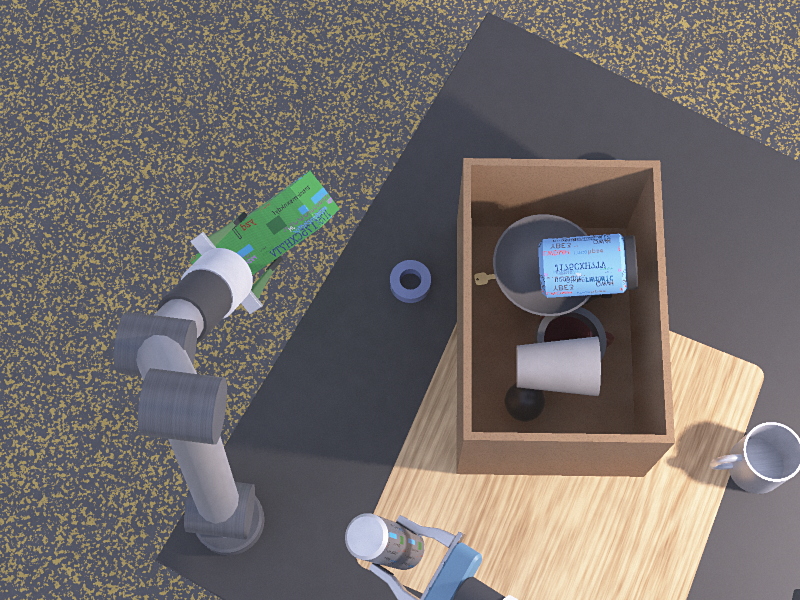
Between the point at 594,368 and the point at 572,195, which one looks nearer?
the point at 594,368

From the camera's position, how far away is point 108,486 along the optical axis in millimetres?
2664

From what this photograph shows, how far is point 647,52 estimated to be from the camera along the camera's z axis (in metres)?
2.978

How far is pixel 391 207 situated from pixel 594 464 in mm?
494

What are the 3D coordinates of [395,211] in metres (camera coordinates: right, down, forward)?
(-0.007, -0.132, 1.947)

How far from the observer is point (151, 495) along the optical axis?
2.658 meters

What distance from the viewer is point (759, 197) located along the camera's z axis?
6.409 ft

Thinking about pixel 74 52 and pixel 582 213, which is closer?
pixel 582 213

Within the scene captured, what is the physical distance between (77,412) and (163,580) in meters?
0.396

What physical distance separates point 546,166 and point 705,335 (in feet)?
1.212

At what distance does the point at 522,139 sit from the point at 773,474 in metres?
0.612

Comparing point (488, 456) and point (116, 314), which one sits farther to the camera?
point (116, 314)

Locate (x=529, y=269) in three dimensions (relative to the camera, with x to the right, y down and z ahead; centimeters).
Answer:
(17.6, -4.1, 177.4)

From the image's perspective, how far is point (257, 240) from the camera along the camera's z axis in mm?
1741

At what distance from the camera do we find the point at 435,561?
5.848ft

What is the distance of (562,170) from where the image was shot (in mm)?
1742

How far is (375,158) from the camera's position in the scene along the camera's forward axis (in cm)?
289.5
